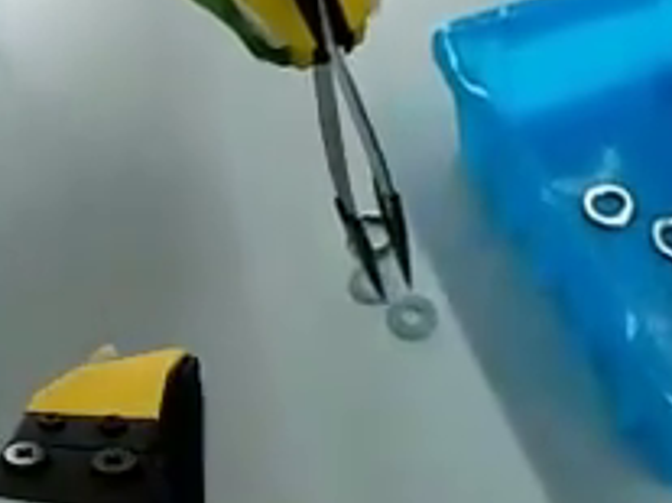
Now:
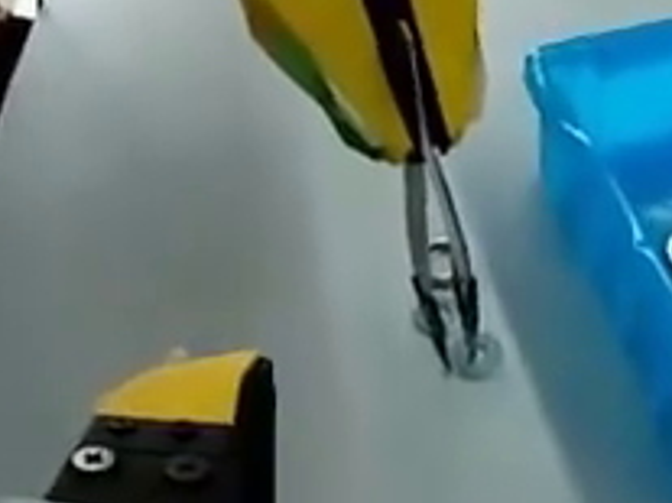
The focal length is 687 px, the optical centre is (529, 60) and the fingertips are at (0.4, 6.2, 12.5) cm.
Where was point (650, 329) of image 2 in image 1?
[573, 279]
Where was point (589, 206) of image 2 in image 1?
[506, 170]
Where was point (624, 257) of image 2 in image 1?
[543, 214]
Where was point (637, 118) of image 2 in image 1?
[546, 85]
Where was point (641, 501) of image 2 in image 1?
[575, 444]
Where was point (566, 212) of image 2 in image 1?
[486, 178]
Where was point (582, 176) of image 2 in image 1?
[498, 143]
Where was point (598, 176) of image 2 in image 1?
[513, 142]
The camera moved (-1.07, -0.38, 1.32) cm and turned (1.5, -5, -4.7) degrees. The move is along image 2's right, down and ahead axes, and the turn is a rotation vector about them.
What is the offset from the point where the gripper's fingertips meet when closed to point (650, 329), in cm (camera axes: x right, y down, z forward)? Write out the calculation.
Match in image 1: (573, 279)
Lens distortion: too large to triangulate
Depth by eye ≈ 16.9 cm
Right of the camera ≈ 3.2 cm
Down from the camera ≈ 7.1 cm
From the fingertips = (right, down, depth) − fingertips = (3.2, 7.1, 16.9) − (0.4, 6.2, 12.5) = (2.8, 0.9, 4.4) cm
Between the fingers? no
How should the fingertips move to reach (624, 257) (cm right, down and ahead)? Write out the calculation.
Match in image 1: (543, 214)
Lens distortion: too large to triangulate
Depth by eye ≈ 17.9 cm
Right of the camera ≈ 2.6 cm
Down from the camera ≈ 5.3 cm
From the fingertips = (right, down, depth) − fingertips = (2.6, 5.3, 17.9) − (0.4, 6.2, 12.5) = (2.2, -0.9, 5.4) cm
Between the fingers? no
